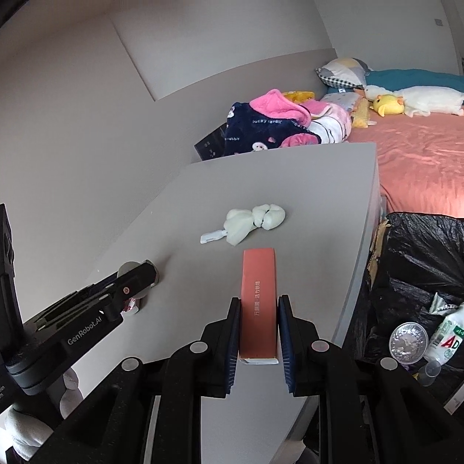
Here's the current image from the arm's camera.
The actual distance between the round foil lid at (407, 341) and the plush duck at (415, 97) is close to 142.1 centimetres.
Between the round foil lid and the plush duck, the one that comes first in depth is the round foil lid.
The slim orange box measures 1.8 centimetres across.
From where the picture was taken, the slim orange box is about 11.5 centimetres away.
